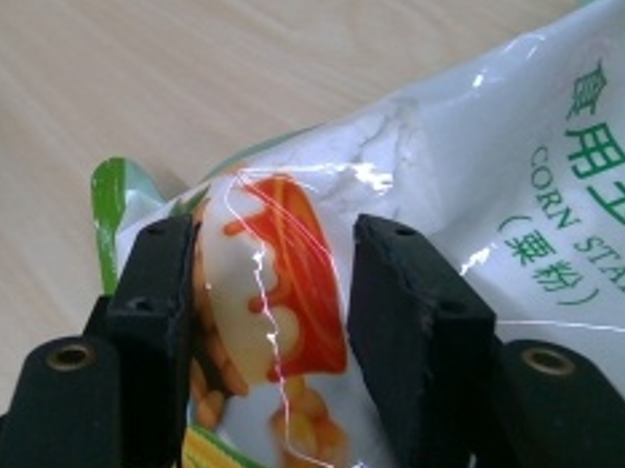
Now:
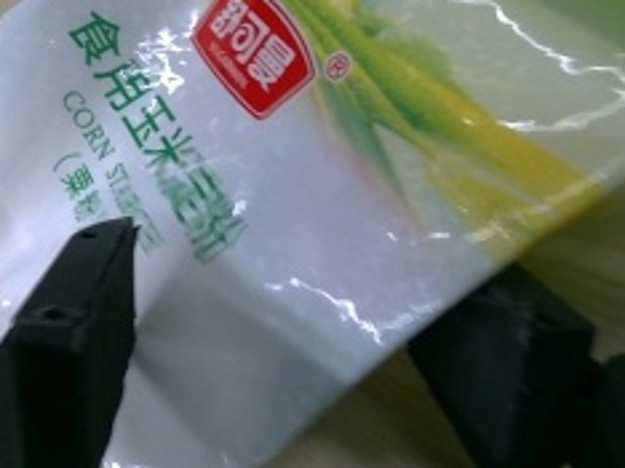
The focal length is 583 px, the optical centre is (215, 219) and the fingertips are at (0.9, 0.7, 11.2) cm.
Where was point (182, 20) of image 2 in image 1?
out of view
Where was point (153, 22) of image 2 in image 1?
out of view
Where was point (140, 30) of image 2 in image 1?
[623, 93]
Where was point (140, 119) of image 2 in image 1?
[614, 192]
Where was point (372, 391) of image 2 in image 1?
out of view
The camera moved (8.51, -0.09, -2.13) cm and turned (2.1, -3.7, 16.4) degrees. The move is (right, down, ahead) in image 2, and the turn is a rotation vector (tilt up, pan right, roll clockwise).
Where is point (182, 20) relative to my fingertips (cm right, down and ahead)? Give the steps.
In image 1: out of view, so can't triangulate
Depth ≈ 11.4 cm
Right of the camera = (x - centre x) × depth / focal length = (182 - 215) × 11.4 / 583 = -0.6 cm
Down from the camera = (y - centre y) × depth / focal length = (20 - 219) × 11.4 / 583 = -3.9 cm
From the fingertips = (right, down, depth) - fingertips = (-0.6, -3.9, 11.4) - (0.9, 0.7, 11.2) = (-1.5, -4.6, 0.2) cm
Is that point where the fingertips would close? no
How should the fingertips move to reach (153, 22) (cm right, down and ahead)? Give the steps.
In image 1: out of view, so can't triangulate
Depth ≈ 11.9 cm
Right of the camera = (x - centre x) × depth / focal length = (153 - 215) × 11.9 / 583 = -1.3 cm
Down from the camera = (y - centre y) × depth / focal length = (22 - 219) × 11.9 / 583 = -4.0 cm
From the fingertips = (right, down, depth) - fingertips = (-1.3, -4.0, 11.9) - (0.9, 0.7, 11.2) = (-2.2, -4.7, 0.7) cm
Is that point where the fingertips would close? no
